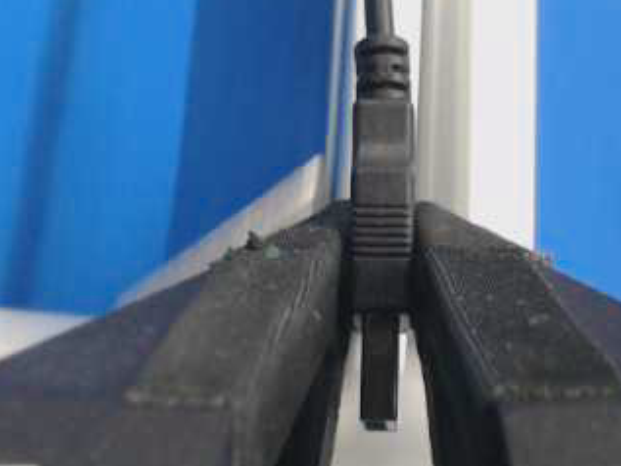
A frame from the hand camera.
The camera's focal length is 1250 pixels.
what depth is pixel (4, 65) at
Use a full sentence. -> Relative to the camera, pixel (4, 65) sits at a depth of 8 in.
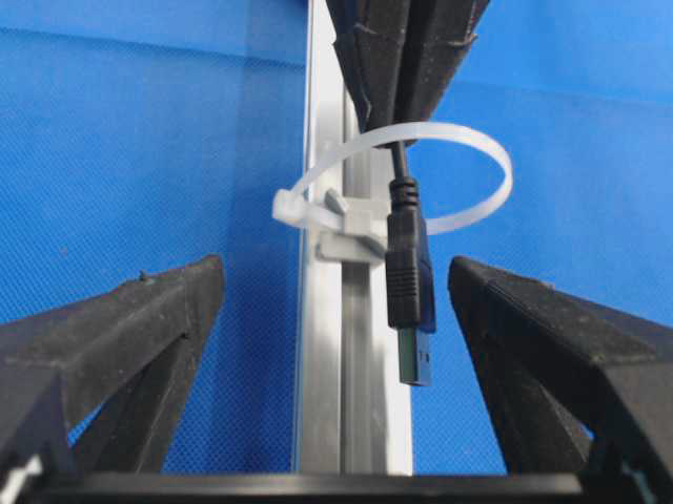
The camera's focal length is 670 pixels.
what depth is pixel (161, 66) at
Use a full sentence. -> Relative to the camera, pixel (161, 66) sits at a depth of 10 in.
